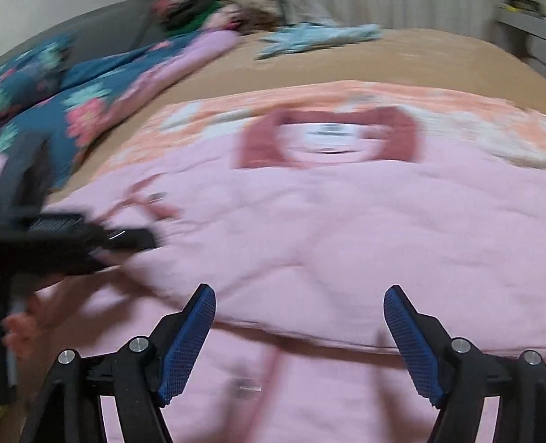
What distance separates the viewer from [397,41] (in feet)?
2.796

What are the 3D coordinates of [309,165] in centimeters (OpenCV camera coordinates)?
(4.1, -6.5, 30.9)

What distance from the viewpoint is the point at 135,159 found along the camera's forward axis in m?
0.500

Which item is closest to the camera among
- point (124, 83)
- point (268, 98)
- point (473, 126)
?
point (473, 126)

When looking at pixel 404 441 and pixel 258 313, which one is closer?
pixel 404 441

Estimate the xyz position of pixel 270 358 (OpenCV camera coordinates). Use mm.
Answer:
(-3, 91, 166)

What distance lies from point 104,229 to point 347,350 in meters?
0.186

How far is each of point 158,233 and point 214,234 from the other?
0.192 feet

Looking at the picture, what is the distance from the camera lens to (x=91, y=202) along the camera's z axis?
34.9 centimetres

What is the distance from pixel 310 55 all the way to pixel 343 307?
881 mm

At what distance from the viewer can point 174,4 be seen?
1.494 meters

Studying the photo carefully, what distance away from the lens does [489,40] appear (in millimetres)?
1501

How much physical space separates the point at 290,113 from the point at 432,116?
0.231 m

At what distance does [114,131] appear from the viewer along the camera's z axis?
0.696 metres

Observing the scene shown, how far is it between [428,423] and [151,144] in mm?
607

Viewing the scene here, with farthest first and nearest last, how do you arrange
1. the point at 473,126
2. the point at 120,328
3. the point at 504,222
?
the point at 473,126 > the point at 120,328 > the point at 504,222

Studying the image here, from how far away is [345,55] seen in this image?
0.732 meters

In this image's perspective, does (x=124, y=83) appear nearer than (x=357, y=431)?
No

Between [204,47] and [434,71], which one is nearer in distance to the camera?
[434,71]

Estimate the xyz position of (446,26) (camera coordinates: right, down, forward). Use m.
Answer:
(1.496, -1.770, 1.619)

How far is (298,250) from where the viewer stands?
180 mm

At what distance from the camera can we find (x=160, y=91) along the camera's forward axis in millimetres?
842

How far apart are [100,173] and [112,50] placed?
1386 millimetres
